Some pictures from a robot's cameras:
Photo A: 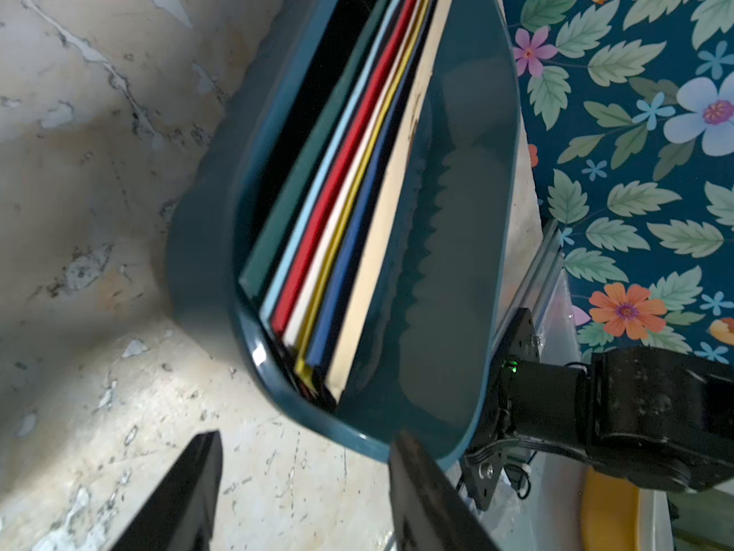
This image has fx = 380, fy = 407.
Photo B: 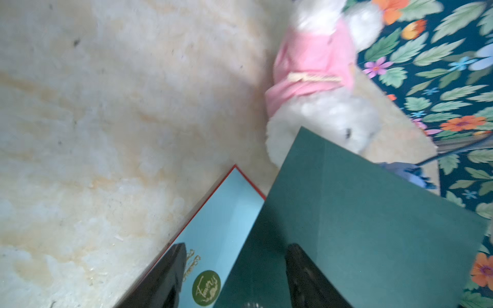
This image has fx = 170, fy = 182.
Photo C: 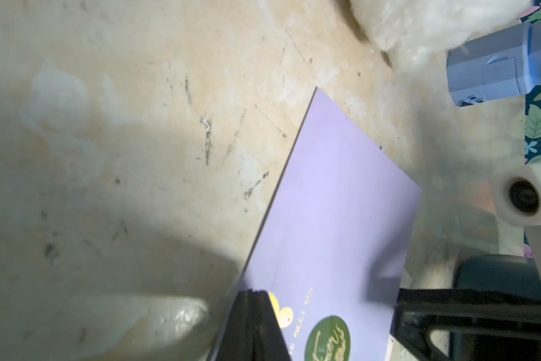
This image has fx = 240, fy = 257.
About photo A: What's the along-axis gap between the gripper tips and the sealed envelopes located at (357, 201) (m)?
0.043 m
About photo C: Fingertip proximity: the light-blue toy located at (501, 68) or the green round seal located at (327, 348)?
The green round seal
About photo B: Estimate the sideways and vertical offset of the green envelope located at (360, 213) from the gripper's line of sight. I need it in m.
0.083 m to the right and 0.002 m up
